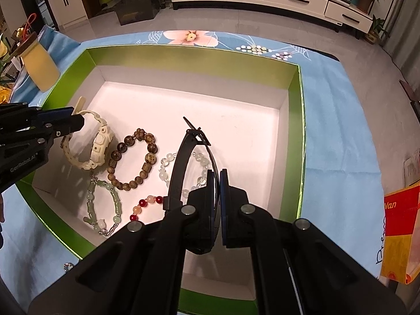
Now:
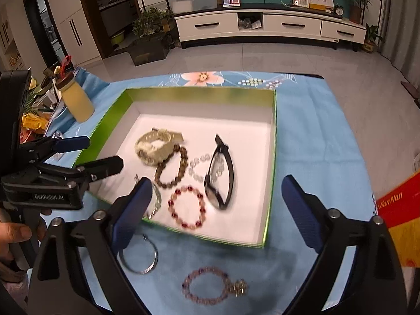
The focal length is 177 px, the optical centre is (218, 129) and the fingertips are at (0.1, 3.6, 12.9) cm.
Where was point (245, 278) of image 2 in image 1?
out of view
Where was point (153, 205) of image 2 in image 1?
[111, 217]
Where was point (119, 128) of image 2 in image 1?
[77, 99]
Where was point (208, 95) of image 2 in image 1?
[195, 61]
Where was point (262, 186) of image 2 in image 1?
[265, 200]
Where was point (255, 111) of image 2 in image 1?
[262, 92]
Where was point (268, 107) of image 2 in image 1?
[281, 87]
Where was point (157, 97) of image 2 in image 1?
[128, 60]
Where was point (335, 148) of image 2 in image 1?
[353, 154]
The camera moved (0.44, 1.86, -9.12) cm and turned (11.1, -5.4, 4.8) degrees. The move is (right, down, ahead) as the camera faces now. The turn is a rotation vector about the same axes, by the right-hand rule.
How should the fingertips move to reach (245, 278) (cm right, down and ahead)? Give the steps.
Same point in image 1: out of view, so can't triangulate
Estimated depth ≈ 14.8 cm
Right of the camera ≈ 3.2 cm
Down from the camera ≈ 17.3 cm
From the fingertips = (right, down, depth) − fingertips = (3.2, 17.3, 14.8) − (0.1, 3.6, 12.9) = (3.1, 13.7, 1.9) cm
Would the fingertips close on that exact spot? no
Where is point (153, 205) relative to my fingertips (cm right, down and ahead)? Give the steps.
Same point in image 1: (111, 217)
Lens distortion: too large to triangulate
Estimated depth ≈ 22.3 cm
Right of the camera ≈ -9.2 cm
Down from the camera ≈ 10.7 cm
From the fingertips = (right, down, depth) − fingertips = (-9.2, 10.7, 22.3) − (0.1, 3.6, 12.9) = (-9.3, 7.1, 9.4) cm
Would the fingertips close on that exact spot? no
